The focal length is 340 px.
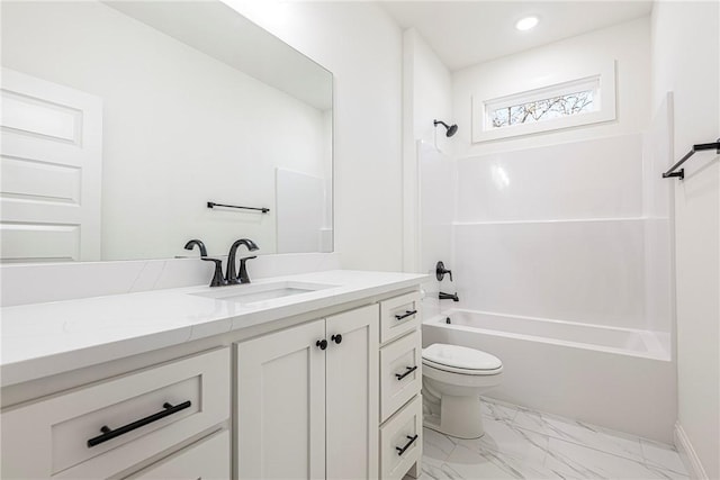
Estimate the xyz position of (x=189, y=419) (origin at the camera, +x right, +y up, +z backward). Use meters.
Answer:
(-0.33, -0.35, -0.65)

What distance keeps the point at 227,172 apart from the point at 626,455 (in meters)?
2.31

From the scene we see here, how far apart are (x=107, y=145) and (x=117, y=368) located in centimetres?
75

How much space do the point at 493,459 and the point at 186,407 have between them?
1611 mm

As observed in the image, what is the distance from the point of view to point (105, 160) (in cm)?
100

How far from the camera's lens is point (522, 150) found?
9.44ft

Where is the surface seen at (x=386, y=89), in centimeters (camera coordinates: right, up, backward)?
(18, 102, -230)

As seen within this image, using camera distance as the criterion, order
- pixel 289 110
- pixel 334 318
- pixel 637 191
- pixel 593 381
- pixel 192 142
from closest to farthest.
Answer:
pixel 334 318 < pixel 192 142 < pixel 289 110 < pixel 593 381 < pixel 637 191

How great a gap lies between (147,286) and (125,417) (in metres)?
0.59

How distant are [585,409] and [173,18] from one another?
2754mm

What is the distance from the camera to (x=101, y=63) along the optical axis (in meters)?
1.00

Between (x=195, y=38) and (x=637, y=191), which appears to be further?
(x=637, y=191)

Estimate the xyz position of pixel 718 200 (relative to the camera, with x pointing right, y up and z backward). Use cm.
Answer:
(126, 14, -120)

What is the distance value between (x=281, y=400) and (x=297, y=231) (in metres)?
0.91

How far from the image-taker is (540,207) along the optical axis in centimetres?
279

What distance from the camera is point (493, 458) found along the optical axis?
5.51 feet

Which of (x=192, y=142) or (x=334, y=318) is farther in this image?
(x=192, y=142)

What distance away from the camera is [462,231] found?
3.09 meters

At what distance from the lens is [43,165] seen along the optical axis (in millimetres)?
886

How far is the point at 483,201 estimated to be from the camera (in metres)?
3.05

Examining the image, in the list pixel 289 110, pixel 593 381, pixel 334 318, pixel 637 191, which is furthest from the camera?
pixel 637 191

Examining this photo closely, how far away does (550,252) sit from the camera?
271 centimetres

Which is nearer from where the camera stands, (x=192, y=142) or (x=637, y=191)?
(x=192, y=142)
